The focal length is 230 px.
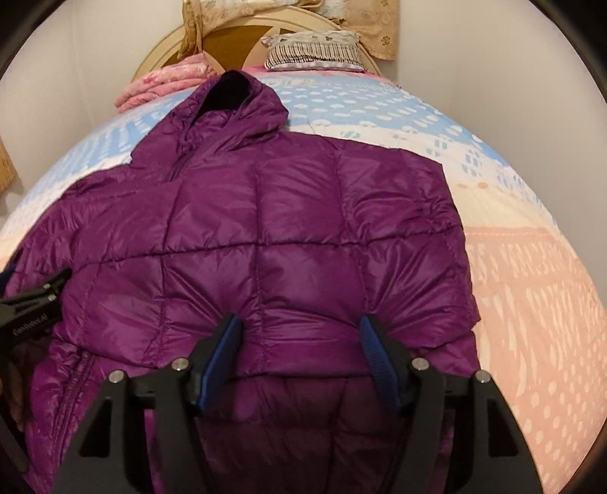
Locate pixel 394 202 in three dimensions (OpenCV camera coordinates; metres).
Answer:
(0.063, -0.037, 0.138)

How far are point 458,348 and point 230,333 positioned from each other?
0.359 ft

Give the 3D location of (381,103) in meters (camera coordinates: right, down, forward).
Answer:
(0.194, -0.356, 0.421)

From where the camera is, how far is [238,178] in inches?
6.58

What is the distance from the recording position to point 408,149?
0.255 metres

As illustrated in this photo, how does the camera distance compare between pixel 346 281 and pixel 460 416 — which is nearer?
pixel 460 416

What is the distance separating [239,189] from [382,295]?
0.119 m

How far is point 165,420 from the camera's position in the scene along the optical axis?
0.142 feet

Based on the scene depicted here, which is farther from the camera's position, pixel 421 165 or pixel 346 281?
pixel 421 165

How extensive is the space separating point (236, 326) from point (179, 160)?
219mm

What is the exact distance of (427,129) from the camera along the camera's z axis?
31.5 cm

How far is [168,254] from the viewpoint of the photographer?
0.415ft

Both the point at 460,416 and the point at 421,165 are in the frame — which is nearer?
the point at 460,416

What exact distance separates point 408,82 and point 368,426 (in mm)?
1881

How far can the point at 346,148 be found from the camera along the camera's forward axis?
0.204 metres

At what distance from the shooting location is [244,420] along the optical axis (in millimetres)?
81

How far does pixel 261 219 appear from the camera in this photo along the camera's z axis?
0.140 m

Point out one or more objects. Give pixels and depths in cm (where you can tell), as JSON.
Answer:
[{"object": "headboard", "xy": [235, 41]}, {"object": "pillow", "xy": [315, 51]}, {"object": "hood", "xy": [231, 103], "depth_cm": 31.9}]
